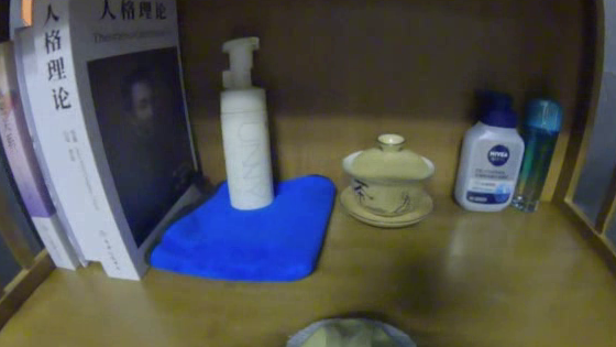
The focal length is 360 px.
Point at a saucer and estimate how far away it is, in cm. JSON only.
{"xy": [404, 219], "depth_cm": 30.5}
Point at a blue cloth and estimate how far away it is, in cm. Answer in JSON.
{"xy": [222, 245], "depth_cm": 26.7}
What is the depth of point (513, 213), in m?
0.342
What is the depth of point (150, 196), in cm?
27.5
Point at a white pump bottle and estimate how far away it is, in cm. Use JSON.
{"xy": [242, 98], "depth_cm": 28.9}
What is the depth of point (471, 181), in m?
0.326
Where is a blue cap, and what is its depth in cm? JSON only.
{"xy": [546, 112], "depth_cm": 27.6}
